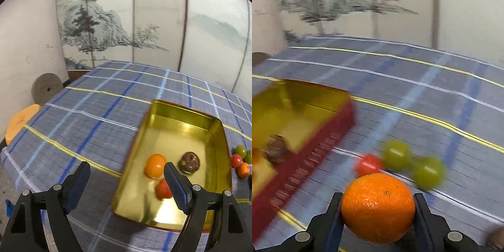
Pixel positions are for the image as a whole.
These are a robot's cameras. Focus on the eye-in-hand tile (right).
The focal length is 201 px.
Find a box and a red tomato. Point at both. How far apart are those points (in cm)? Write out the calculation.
Box: pixel (314, 147), depth: about 22.5 cm
Red tomato: pixel (367, 164), depth: about 21.2 cm
Difference across the image: about 6.6 cm
Depth difference = 22.5 - 21.2 = 1.3 cm
Total distance = sqrt(difference across the image^2 + depth difference^2) = sqrt(6.6^2 + 1.3^2) = 6.7 cm
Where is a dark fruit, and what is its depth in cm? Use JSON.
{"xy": [499, 235], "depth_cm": 14.6}
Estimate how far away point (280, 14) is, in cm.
137.7
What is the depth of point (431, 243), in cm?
7.5
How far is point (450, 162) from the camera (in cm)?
23.7
